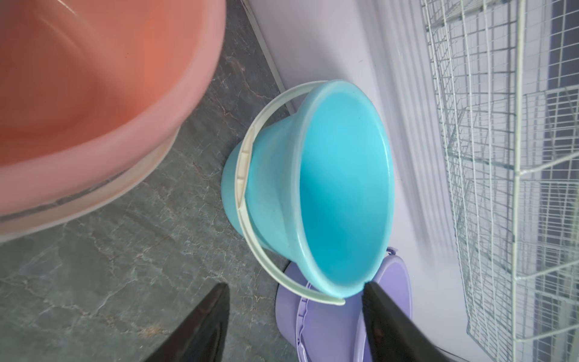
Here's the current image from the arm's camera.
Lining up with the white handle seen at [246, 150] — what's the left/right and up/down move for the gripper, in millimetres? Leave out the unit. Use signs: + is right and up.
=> -48, 16
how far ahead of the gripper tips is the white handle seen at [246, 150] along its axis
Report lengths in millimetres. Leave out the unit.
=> 142
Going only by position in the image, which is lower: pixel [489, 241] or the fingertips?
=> the fingertips
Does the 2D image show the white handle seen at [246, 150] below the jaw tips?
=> no
